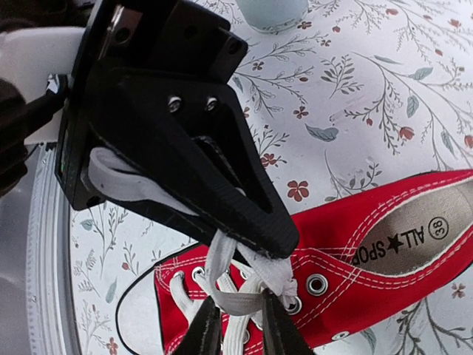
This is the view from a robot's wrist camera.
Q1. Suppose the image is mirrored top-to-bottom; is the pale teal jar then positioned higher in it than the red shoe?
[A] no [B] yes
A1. [A] no

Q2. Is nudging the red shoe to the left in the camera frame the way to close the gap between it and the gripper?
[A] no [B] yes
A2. [B] yes

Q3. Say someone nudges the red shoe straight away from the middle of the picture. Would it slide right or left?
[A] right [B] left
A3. [A] right

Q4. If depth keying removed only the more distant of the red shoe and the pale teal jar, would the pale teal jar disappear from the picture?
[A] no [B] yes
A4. [B] yes

